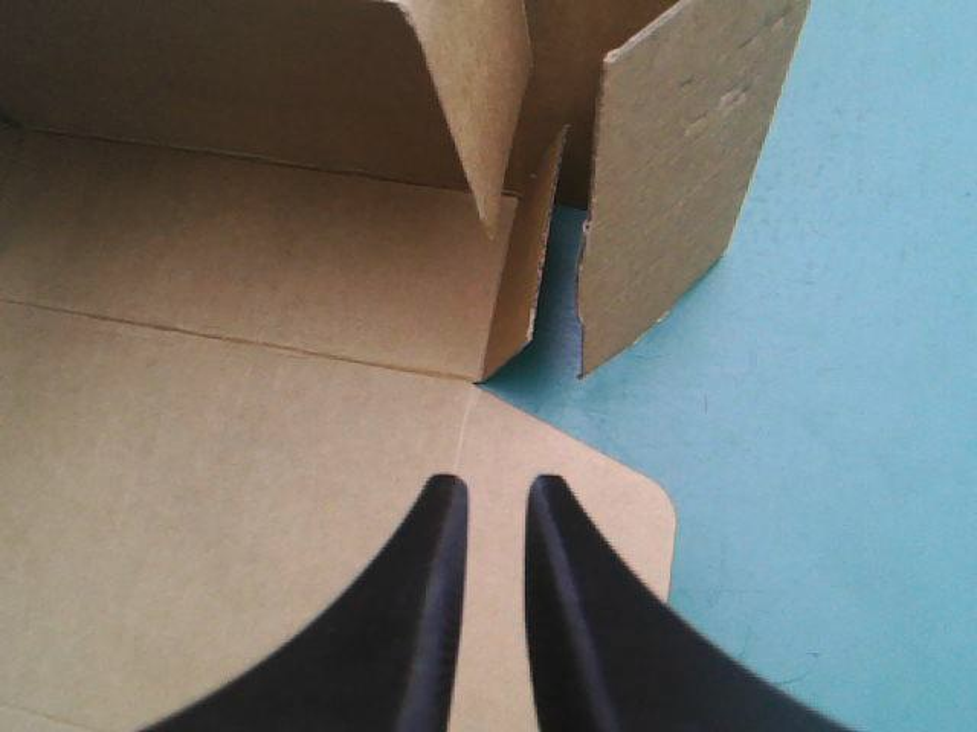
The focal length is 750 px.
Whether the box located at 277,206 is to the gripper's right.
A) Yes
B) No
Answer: B) No
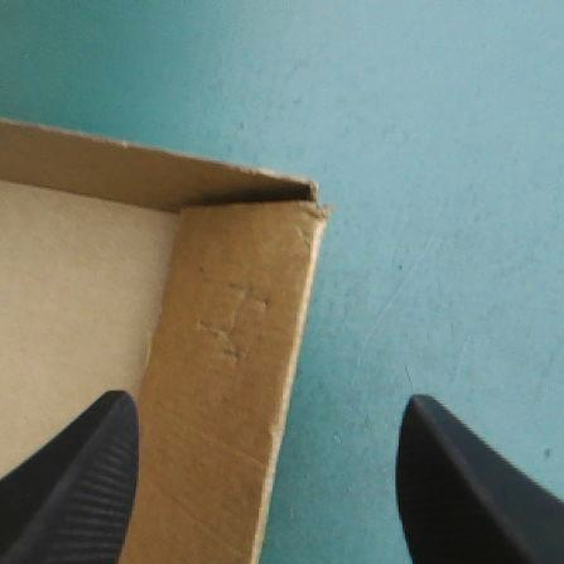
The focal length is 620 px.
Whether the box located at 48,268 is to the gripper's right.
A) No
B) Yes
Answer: A) No
